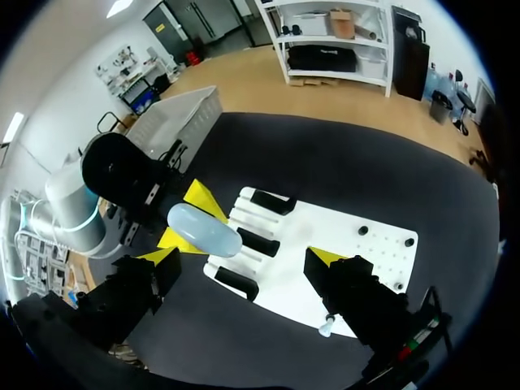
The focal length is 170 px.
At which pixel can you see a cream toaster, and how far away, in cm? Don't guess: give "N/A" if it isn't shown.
N/A

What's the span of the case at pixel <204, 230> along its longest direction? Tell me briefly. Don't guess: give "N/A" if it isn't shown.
I make the case at pixel <204, 230> about 5.6 centimetres.

